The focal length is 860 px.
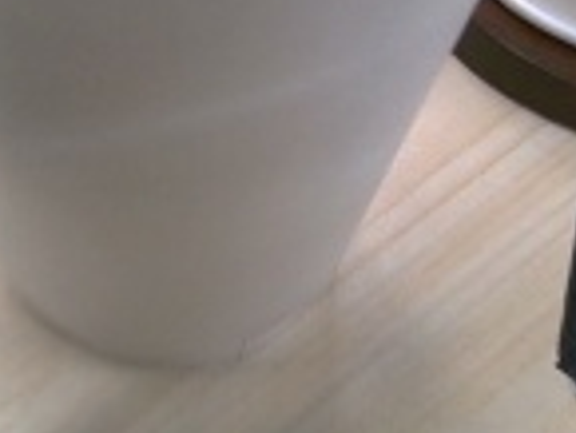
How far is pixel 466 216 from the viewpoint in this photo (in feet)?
0.551

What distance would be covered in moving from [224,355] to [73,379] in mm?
25

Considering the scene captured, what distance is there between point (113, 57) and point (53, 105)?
1.1 centimetres

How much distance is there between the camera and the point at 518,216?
0.170 meters

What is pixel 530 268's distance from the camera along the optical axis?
0.163m

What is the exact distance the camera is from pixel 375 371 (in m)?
0.145

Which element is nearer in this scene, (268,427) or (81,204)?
(81,204)

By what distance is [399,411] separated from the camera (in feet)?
0.465

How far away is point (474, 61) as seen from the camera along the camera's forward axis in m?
0.189

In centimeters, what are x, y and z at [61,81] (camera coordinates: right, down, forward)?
(-2.2, -1.3, 8.2)

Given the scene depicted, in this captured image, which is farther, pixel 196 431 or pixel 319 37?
pixel 196 431

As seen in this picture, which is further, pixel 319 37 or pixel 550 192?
pixel 550 192

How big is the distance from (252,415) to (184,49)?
0.075m

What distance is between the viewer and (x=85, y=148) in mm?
92

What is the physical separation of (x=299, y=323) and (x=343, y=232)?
0.021m

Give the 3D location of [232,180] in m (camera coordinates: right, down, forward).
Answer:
(-0.007, -0.004, 0.100)

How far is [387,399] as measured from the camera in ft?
0.468

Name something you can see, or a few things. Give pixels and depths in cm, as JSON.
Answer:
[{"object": "cup", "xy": [188, 37], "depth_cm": 7.8}]
